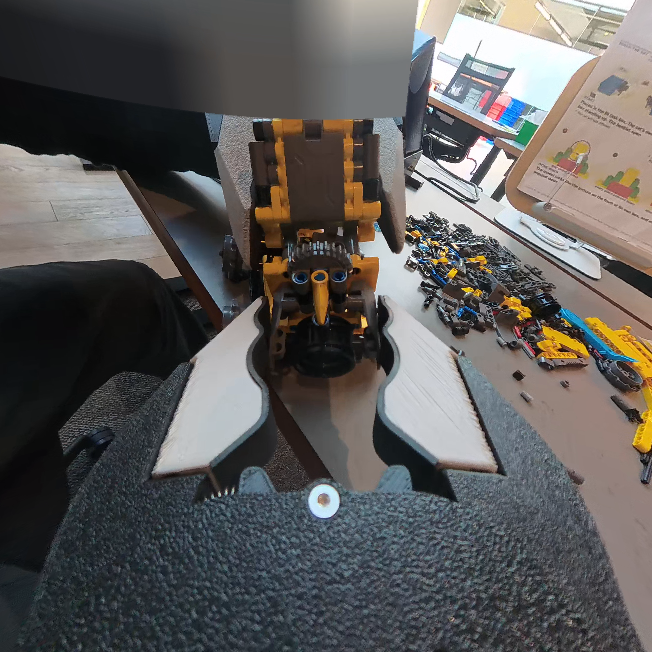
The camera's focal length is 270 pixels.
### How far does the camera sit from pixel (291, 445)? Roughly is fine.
Depth: 18 centimetres.

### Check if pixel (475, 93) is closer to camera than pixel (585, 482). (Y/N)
N

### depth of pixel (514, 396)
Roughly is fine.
25 centimetres from the camera.

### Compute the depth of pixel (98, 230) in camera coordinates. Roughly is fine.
Estimated at 116 centimetres.

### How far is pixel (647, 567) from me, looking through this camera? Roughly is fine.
18 centimetres.

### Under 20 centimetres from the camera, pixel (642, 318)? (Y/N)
N

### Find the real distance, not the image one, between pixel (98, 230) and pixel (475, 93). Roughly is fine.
Roughly 286 centimetres in a straight line.

